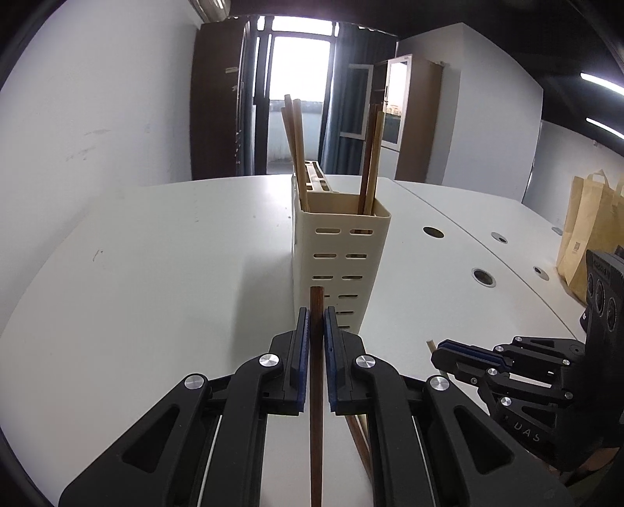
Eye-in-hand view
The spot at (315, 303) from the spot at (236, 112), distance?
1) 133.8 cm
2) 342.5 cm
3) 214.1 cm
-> 3
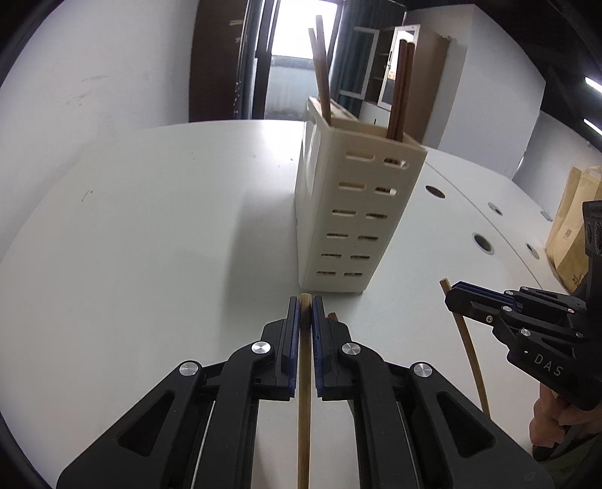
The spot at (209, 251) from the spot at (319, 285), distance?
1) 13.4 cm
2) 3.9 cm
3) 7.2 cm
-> 1
